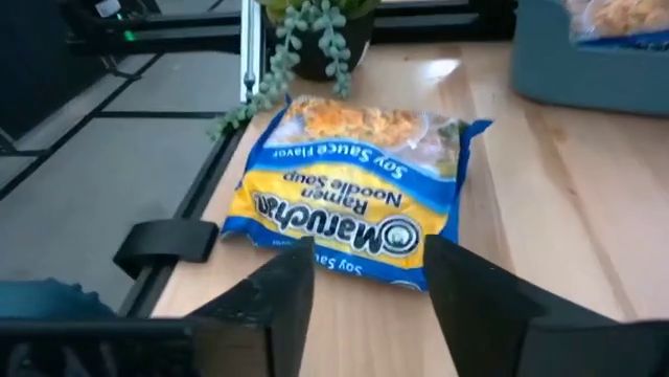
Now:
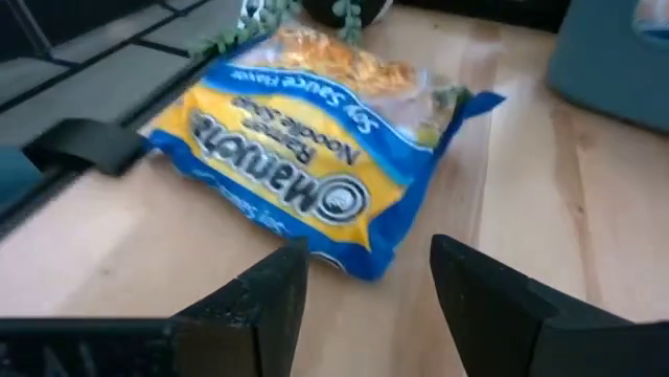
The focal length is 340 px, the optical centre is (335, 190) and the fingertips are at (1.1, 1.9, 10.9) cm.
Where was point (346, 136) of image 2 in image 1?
[386, 185]
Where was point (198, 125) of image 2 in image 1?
[264, 204]
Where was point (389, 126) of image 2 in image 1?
[414, 167]
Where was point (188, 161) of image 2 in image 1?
[265, 236]
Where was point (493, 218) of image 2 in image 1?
[511, 216]
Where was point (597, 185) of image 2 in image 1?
[579, 168]
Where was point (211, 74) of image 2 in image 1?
[258, 159]
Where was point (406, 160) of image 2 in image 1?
[438, 193]
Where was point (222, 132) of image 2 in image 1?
[287, 206]
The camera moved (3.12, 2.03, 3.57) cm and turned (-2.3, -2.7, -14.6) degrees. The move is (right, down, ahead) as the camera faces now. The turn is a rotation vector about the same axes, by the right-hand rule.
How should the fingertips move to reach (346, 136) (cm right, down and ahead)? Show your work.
In image 1: (386, 185)
Lens distortion: small
Without the rotation = (386, 185) rotated by (2.3, 2.7, 14.6) degrees = (404, 187)
Parallax in x = 404 - 346 = 58 px
Pixels from centre = 404 - 335 = 69 px
Depth = (focal length · move right - pixels from centre · move ahead) / parallax = (340 · 3.12 - 69 · 3.57) / 58 = (1060.8 - 246.33) / 58 = 814.47 / 58 = 14.0 cm
Right of the camera = (x - centre x) · depth / focal length = (346 - 335) · 14.0 / 340 = 0.5 cm
Down from the camera = (y - centre y) · depth / focal length = (136 - 190) · 14.0 / 340 = -2.2 cm
Offset = (right, down, depth) - fingertips = (0.5, -2.2, 14.0) - (1.1, 1.9, 10.9) = (-0.6, -4.1, 3.1) cm
If I closed now, would that point be between the fingertips? no
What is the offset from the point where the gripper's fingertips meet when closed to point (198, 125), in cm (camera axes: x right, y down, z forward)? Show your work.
In image 1: (264, 204)
Lens distortion: small
Without the rotation = (264, 204) rotated by (2.3, 2.7, 14.6) degrees = (281, 174)
Parallax in x = 281 - 198 = 83 px
Pixels from centre = 281 - 335 = -54 px
Depth = (focal length · move right - pixels from centre · move ahead) / parallax = (340 · 3.12 - (-54) · 3.57) / 83 = (1060.8 - (-192.78)) / 83 = 1253.58 / 83 = 15.1 cm
Right of the camera = (x - centre x) · depth / focal length = (198 - 335) · 15.1 / 340 = -6.1 cm
Down from the camera = (y - centre y) · depth / focal length = (125 - 190) · 15.1 / 340 = -2.9 cm
Offset = (right, down, depth) - fingertips = (-6.1, -2.9, 15.1) - (1.1, 1.9, 10.9) = (-7.2, -4.8, 4.2) cm
If I closed now, would that point be between the fingertips? no
